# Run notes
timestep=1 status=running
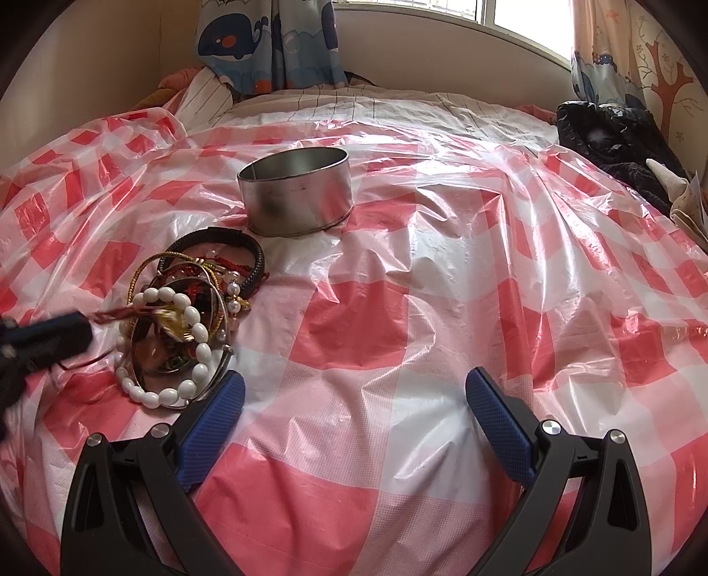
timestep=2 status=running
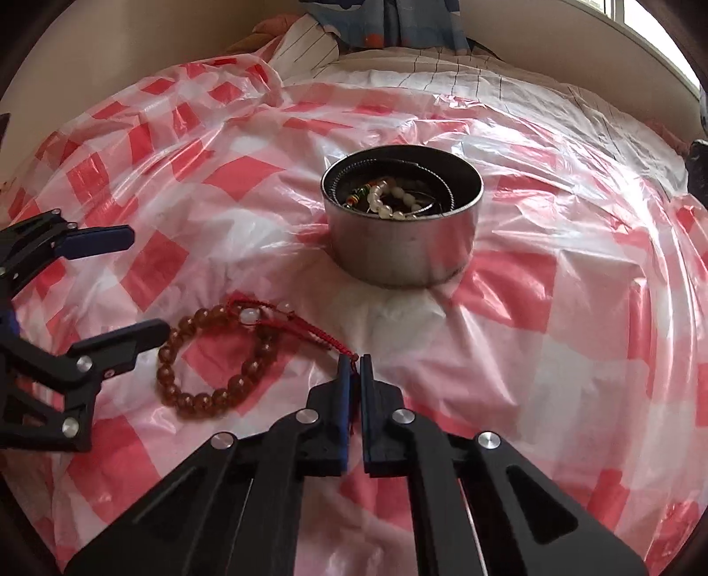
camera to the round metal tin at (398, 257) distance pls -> 139 mm
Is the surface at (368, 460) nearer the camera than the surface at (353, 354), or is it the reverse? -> the surface at (368, 460)
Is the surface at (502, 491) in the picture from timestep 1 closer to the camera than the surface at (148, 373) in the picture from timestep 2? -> yes
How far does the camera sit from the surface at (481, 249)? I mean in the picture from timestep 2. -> 160 mm
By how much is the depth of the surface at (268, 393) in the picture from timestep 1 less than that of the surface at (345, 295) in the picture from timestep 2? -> 38 mm
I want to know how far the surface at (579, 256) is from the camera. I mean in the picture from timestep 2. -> 126 mm
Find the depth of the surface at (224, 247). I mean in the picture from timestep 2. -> 158 mm
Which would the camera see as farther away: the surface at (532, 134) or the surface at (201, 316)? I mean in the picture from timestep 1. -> the surface at (532, 134)
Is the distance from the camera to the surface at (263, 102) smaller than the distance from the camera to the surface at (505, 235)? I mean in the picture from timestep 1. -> no
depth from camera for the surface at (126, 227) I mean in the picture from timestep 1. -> 180 mm
